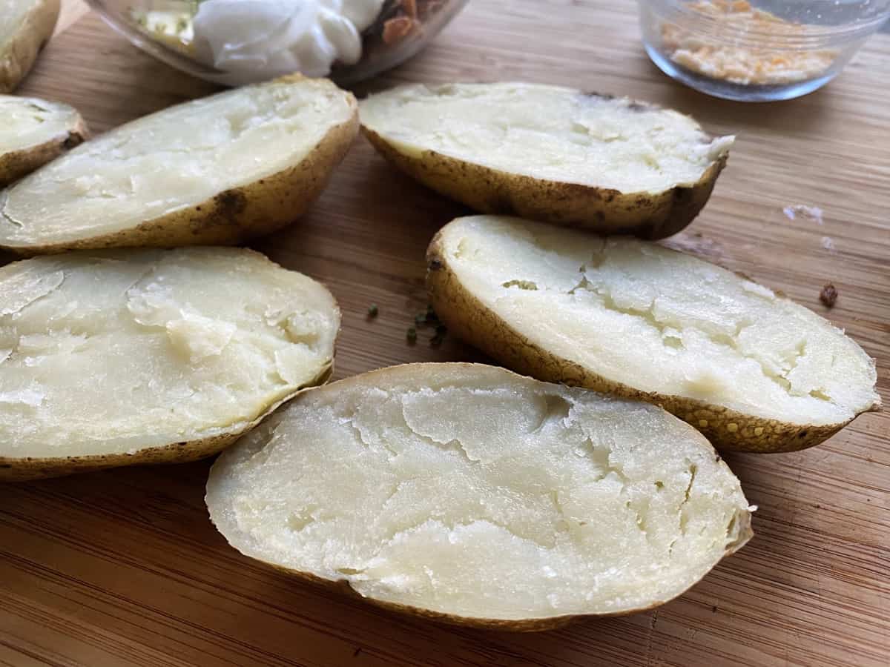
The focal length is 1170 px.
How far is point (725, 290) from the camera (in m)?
0.283
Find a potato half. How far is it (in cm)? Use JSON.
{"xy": [482, 497], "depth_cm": 24.3}
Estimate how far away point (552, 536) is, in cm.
23.8
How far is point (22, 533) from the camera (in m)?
0.262
